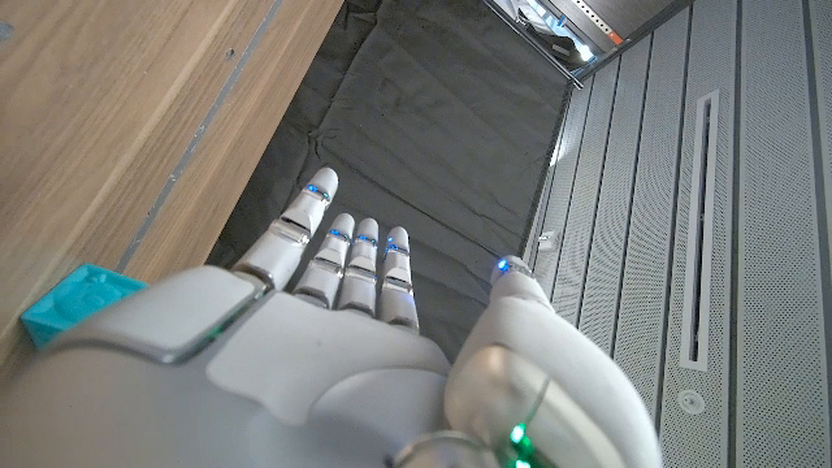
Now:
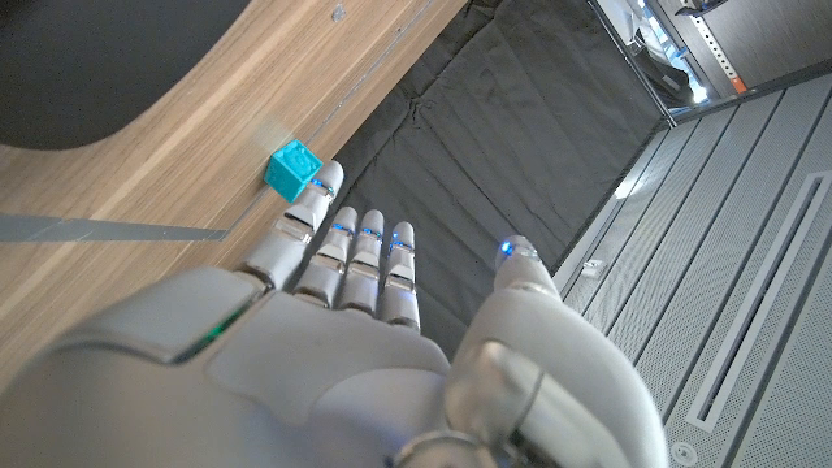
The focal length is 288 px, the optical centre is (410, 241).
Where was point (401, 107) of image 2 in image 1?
[298, 146]
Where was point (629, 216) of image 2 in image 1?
[564, 178]
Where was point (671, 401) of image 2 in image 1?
[660, 349]
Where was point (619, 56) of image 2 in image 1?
[513, 34]
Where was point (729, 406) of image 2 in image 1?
[713, 337]
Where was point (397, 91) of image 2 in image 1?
[287, 129]
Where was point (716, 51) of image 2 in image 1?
[589, 13]
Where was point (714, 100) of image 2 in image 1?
[600, 56]
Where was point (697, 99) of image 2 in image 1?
[586, 59]
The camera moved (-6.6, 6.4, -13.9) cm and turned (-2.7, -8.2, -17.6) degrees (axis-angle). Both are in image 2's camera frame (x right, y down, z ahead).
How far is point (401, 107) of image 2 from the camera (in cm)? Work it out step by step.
In image 1: (298, 146)
Lens distortion: small, but non-square pixels can throw off triangulation
Estimated depth ≈ 87.3 cm
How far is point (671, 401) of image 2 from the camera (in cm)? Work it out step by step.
In image 1: (660, 349)
Lens distortion: small, but non-square pixels can throw off triangulation
Estimated depth ≈ 119.2 cm
